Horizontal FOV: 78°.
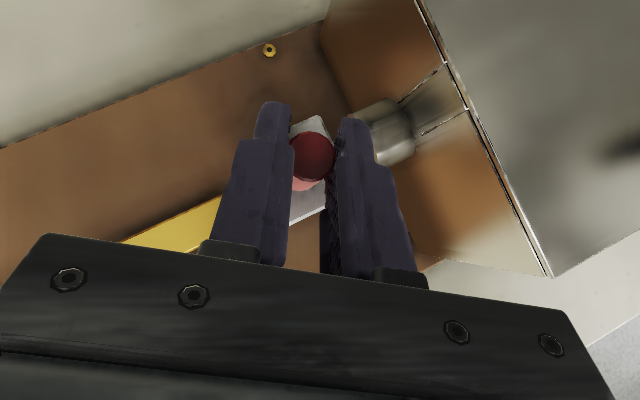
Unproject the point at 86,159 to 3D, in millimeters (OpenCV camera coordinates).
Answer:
(-130, -23, 221)

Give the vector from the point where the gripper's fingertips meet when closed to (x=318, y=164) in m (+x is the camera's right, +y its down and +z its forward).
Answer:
(0.004, 0.010, -0.015)

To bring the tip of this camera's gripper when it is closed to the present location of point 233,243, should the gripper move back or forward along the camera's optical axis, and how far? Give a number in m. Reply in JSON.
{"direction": "back", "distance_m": 0.070}

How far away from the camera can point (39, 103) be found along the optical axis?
0.228m

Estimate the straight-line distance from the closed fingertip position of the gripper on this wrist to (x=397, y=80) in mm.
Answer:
54

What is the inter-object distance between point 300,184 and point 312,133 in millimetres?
21

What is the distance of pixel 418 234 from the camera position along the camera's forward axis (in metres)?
0.234

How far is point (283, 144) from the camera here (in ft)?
0.393

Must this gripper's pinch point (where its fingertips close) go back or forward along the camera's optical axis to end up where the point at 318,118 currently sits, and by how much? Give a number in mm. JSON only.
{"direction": "forward", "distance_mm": 27}

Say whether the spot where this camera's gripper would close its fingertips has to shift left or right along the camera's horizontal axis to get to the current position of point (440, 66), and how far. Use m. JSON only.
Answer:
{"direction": "right", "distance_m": 0.047}

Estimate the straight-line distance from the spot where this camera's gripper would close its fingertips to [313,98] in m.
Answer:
0.099

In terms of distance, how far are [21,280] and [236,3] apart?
0.774 feet

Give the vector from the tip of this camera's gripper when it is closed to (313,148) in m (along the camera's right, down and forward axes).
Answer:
(0.002, 0.004, -0.015)

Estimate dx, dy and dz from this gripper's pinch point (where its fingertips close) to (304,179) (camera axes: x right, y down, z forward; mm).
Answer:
(-1, 15, -15)

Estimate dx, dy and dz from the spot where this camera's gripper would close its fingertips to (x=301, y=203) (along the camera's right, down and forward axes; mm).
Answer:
(-4, 23, 24)

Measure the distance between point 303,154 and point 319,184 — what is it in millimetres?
42

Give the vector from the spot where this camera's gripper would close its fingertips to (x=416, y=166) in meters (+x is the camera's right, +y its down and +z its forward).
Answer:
(0.052, 0.005, 0.043)

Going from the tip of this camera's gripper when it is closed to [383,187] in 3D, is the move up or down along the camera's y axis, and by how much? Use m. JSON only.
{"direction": "down", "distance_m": 0.018}

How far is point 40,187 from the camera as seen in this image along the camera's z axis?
217mm

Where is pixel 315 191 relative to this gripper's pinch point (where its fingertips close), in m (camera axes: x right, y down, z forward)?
(0.002, 0.018, 0.025)
